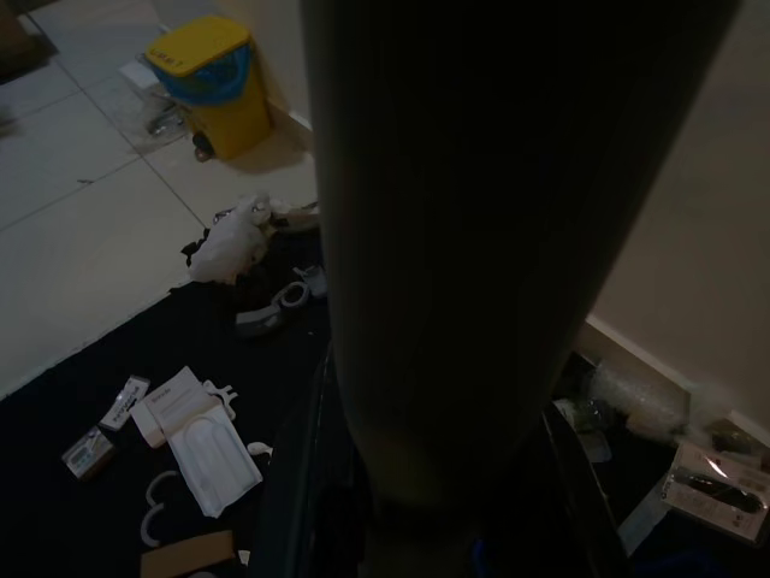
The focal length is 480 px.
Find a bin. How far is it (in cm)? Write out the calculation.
Location: (201, 60)
Endpoints: (181, 105), (255, 64)
Apparent size = √((255 - 181)² + (105 - 64)²) = 85 px
Physical size ≈ 11.8 cm
Distance from the camera = focal length × physical size / apparent size = 480 × 11.8 / 85 = 66.6 cm
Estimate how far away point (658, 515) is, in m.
0.389
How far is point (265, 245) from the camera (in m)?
0.575
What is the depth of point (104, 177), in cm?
72.3
